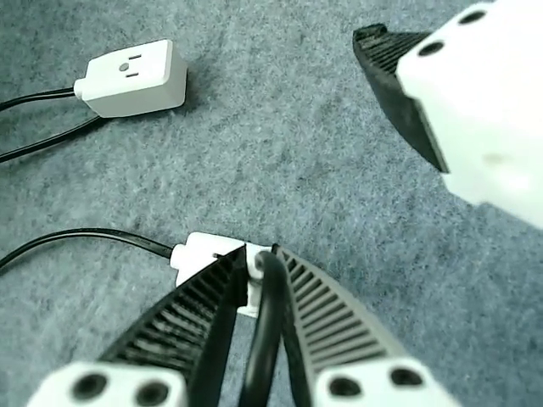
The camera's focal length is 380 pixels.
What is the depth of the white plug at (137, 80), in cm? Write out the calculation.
Real size: about 5.8 cm
Edge pixels: (76, 95), (186, 69)
Size in the image = sqrt((186 - 76)^2 + (95 - 69)^2) = 113 px
Distance from the camera = focal length * real size / size in the image = 380 * 5.8 / 113 = 19.5 cm
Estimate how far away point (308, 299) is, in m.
0.10
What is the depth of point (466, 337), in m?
0.16
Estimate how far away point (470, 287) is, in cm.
16.3
